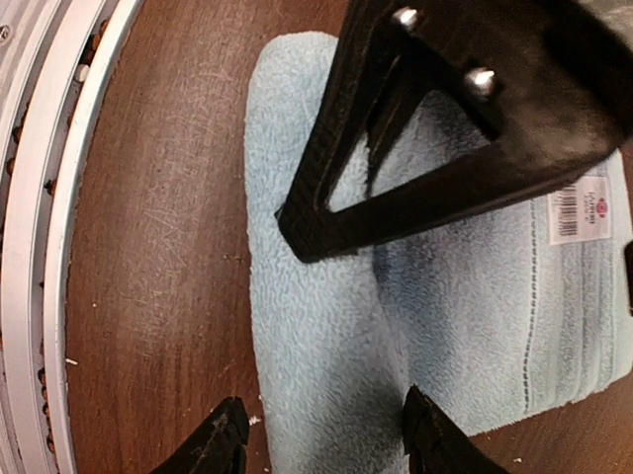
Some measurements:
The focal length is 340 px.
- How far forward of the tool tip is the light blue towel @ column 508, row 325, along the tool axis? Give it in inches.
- The light blue towel @ column 508, row 325 is 1.5in ahead.
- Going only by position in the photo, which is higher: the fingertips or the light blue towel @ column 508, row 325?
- The light blue towel @ column 508, row 325 is higher in the photo.
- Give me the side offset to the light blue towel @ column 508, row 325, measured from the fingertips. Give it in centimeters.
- 7.9cm to the right, approximately.
